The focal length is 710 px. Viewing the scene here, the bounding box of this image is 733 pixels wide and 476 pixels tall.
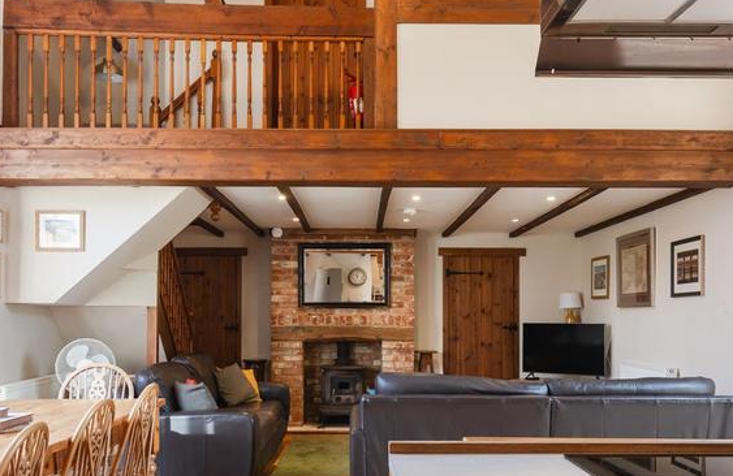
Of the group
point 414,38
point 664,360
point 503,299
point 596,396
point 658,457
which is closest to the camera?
point 658,457

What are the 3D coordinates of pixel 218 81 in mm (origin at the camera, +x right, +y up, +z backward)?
(-1080, 1125, -5311)

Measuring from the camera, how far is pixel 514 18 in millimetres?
5194

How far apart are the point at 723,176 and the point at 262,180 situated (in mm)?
3153

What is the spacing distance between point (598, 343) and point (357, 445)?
413 centimetres

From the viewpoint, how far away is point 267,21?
5.43 metres

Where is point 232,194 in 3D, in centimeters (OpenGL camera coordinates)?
(-117, 37, -628)

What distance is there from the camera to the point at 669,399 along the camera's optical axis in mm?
4170

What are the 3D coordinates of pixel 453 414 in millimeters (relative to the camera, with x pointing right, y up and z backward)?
(528, -1070, -4207)

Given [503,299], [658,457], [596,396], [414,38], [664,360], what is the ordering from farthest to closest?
[503,299] → [664,360] → [414,38] → [596,396] → [658,457]

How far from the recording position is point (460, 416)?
4.20 meters

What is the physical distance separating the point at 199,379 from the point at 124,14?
290 cm

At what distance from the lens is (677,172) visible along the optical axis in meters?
4.93

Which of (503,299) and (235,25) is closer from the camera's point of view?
(235,25)

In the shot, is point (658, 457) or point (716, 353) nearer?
point (658, 457)

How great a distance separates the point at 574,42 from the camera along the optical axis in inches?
77.2

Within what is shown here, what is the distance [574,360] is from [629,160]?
3.41 metres

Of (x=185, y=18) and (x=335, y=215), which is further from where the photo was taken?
(x=335, y=215)

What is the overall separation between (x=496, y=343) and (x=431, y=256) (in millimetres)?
1373

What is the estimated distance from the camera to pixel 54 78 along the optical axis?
6.36 m

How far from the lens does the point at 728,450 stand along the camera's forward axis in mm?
1843

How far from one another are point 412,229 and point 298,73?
9.51 ft

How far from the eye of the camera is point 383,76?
5089mm
